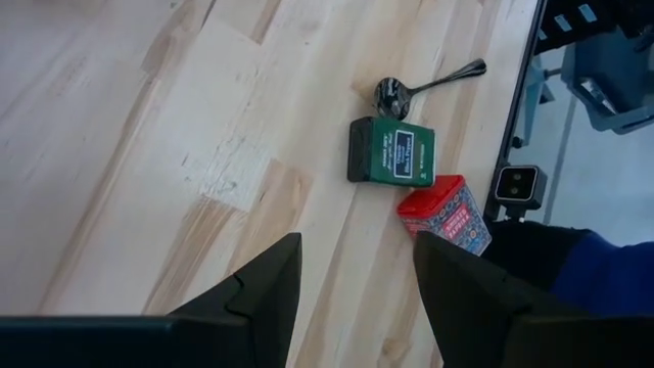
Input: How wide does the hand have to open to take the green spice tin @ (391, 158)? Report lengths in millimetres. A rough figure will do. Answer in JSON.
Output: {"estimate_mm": 59}
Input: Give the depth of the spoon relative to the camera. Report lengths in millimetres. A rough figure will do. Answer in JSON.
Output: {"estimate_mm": 316}
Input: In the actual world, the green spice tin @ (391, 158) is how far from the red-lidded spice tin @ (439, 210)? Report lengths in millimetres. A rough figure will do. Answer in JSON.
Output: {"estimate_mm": 66}
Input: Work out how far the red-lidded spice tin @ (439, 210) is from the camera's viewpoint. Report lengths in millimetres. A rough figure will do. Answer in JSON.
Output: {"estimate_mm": 306}
